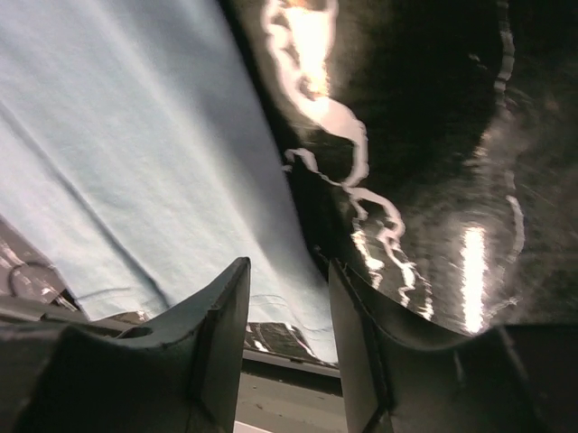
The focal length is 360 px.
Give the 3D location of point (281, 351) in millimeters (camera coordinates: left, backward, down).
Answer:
(8, -249, 93)

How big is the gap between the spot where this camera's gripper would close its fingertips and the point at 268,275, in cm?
3.8

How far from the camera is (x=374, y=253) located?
155 millimetres

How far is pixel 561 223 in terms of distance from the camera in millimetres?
116

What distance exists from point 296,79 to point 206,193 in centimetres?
7.2

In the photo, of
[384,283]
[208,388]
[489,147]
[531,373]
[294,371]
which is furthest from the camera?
[294,371]

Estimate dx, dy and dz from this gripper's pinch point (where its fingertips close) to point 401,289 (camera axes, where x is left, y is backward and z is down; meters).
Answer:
(-0.052, -0.015, 0.013)

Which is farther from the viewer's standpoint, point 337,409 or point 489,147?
point 337,409

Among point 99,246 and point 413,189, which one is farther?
point 99,246

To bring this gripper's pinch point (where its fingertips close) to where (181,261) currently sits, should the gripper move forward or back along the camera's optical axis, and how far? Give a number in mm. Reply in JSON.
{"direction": "forward", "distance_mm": 58}

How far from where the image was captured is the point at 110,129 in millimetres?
163

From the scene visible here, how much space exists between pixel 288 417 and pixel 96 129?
287 mm

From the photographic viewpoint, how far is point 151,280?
235mm

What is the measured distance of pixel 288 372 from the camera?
277 millimetres

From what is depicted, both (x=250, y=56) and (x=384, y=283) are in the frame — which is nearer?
(x=250, y=56)

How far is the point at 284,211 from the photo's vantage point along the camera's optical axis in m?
0.155

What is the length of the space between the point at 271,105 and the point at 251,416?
339 millimetres

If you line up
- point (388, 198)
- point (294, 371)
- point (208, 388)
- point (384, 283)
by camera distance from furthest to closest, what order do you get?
point (294, 371), point (384, 283), point (388, 198), point (208, 388)

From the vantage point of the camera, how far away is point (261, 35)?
0.112 metres

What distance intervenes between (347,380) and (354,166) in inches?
2.87

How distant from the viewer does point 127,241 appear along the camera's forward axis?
213mm

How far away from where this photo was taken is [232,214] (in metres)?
0.165

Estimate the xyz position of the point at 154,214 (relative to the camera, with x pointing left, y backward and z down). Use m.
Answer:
(0.074, -0.189, -0.003)

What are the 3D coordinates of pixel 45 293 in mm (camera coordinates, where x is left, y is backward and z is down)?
(256, -362, 76)

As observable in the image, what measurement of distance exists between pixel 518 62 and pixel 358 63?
0.140 ft

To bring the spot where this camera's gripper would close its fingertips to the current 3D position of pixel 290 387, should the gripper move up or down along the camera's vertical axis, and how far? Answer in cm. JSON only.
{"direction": "down", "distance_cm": 11.5}

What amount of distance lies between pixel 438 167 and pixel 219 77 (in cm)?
8.2
